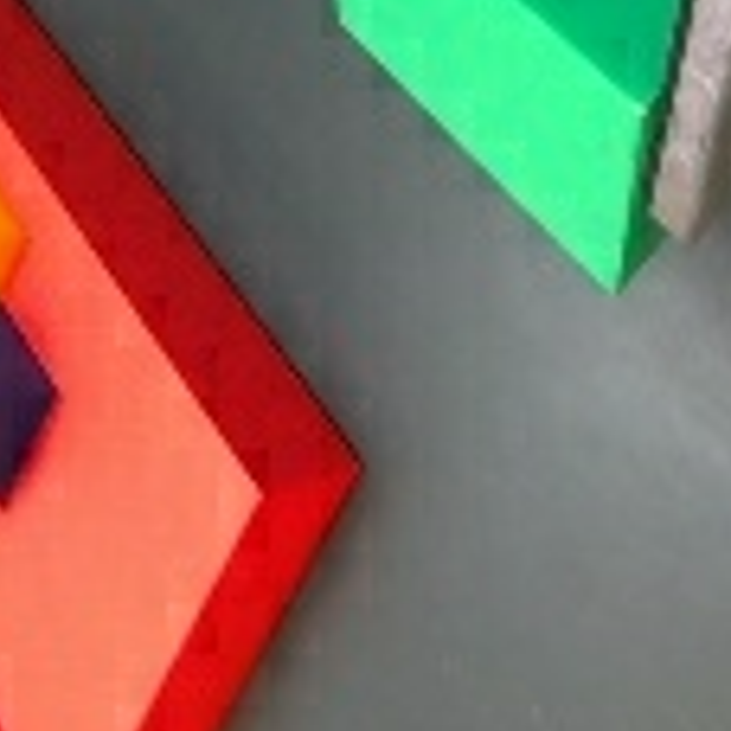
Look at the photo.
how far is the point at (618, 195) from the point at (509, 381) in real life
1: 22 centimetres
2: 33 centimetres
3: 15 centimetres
3
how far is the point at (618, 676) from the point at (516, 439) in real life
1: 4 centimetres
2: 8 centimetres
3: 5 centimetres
3
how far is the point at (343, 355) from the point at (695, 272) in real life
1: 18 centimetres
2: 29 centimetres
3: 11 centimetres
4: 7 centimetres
3
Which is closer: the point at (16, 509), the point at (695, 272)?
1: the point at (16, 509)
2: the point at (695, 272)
2
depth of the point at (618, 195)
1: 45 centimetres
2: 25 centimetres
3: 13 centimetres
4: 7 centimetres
3
